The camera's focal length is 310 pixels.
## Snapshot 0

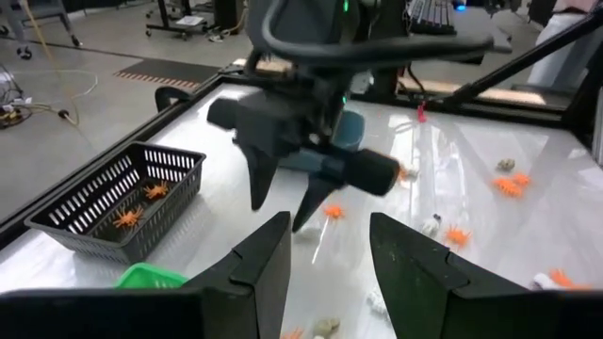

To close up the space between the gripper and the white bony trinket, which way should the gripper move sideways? right
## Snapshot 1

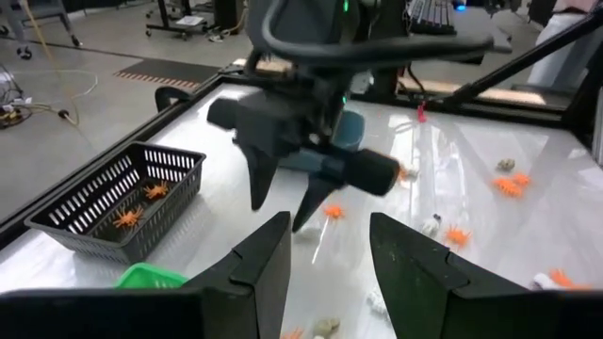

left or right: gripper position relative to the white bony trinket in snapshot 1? left
